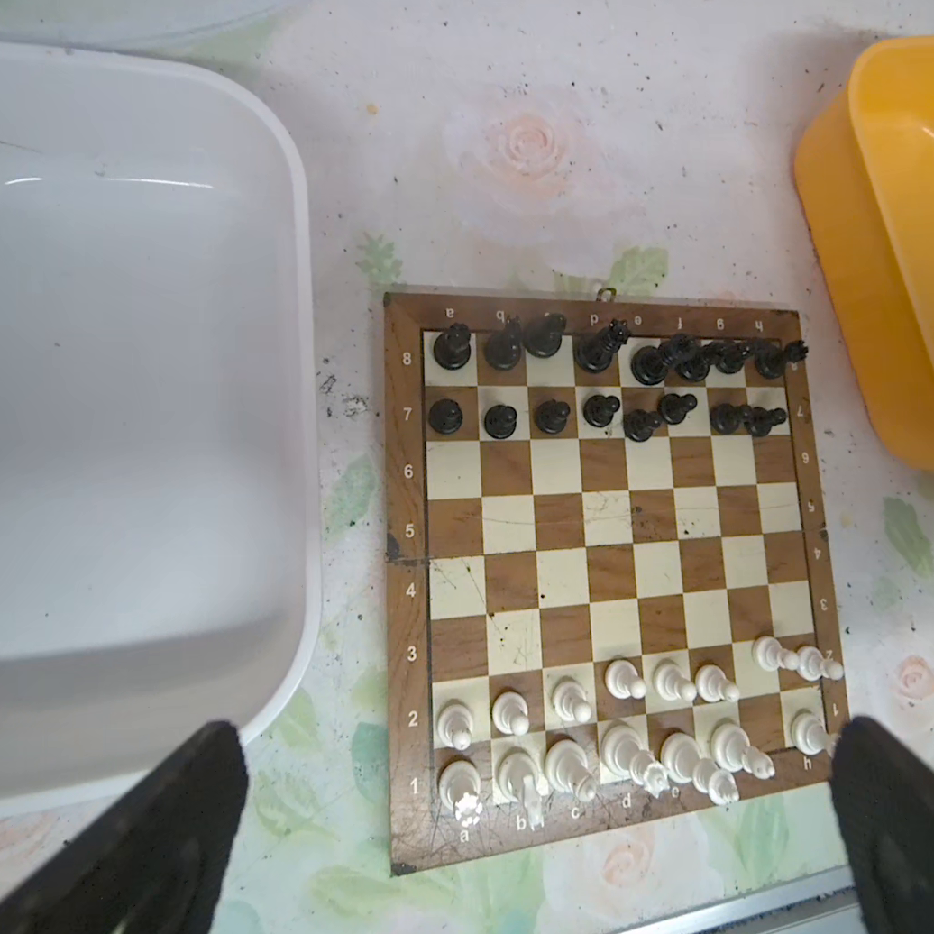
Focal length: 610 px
[request] The white rounded plastic tray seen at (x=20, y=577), left or right of the fingertips, and how much? (Unit: inches) Roughly is fine. Leave out the unit. Positive means right.
[reply] -8
[request] How deep is the white rounded plastic tray relative to the fingertips, in the gripper's pointing direction? (Unit: inches) Roughly is fine. Leave out the unit.
[reply] 5
[request] Distance of the glossy black chessmen seen at (x=453, y=348) from the lens? (Unit: inches) Roughly is fine. Leave out the unit.
[reply] 11
